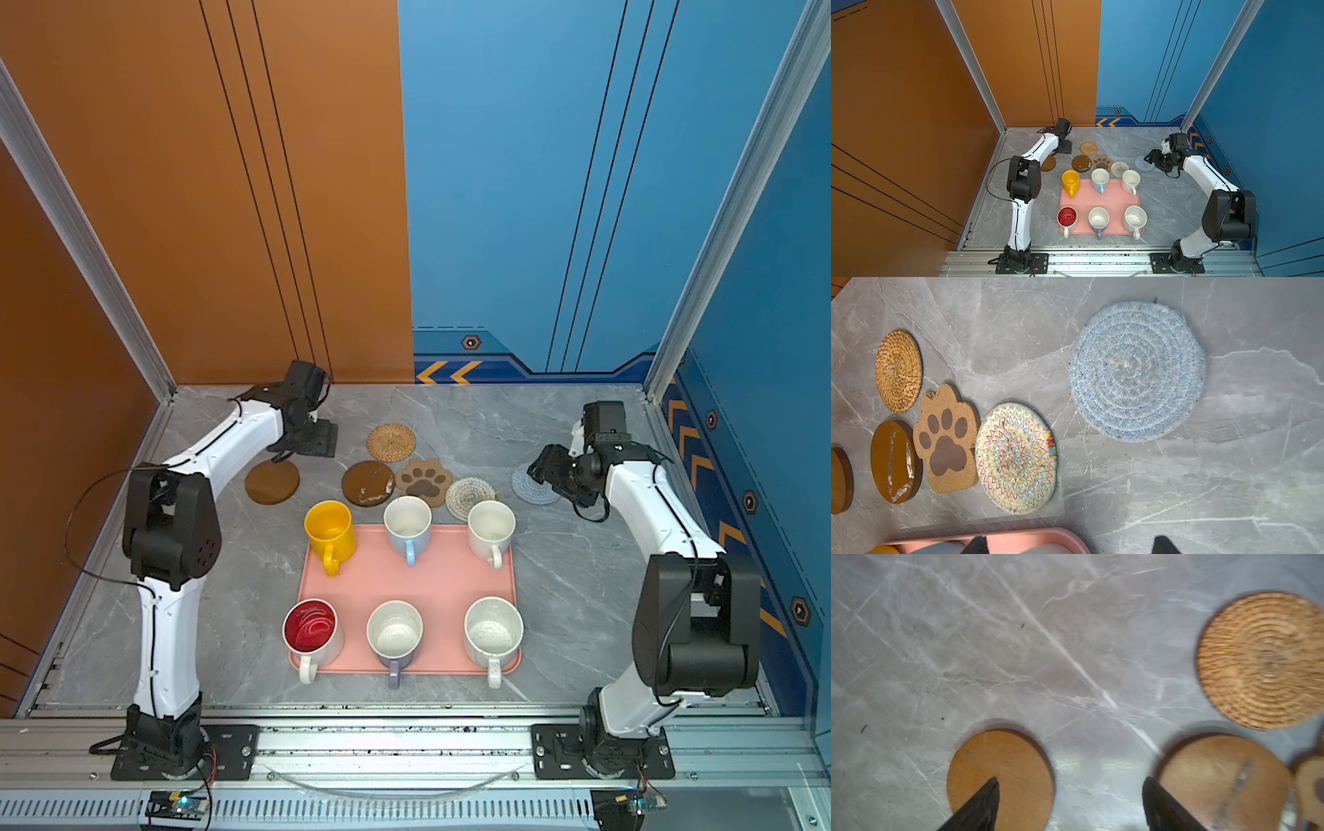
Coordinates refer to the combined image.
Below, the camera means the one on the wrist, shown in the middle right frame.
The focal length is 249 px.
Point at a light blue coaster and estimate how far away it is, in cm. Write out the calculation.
Location: (1138, 370)
Edge pixels: (1069, 371), (1206, 371)
Span in pixels = 1206 - 1069 = 137 px
Physical span ≈ 10.6 cm
Distance from the camera = focal length * physical span / span in pixels = 249 * 10.6 / 137 = 19.3 cm
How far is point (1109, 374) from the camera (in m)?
0.205
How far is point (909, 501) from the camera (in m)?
0.351
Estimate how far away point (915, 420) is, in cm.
33.7
